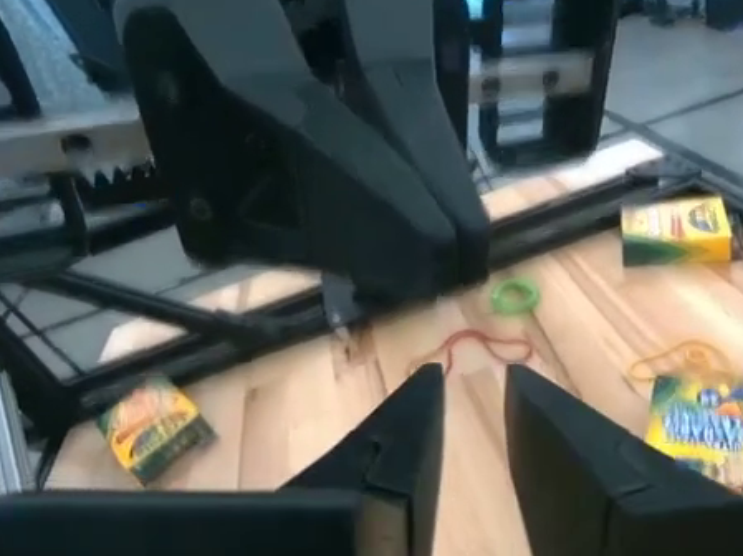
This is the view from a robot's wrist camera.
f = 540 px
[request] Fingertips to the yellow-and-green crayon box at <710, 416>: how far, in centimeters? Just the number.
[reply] 30.1
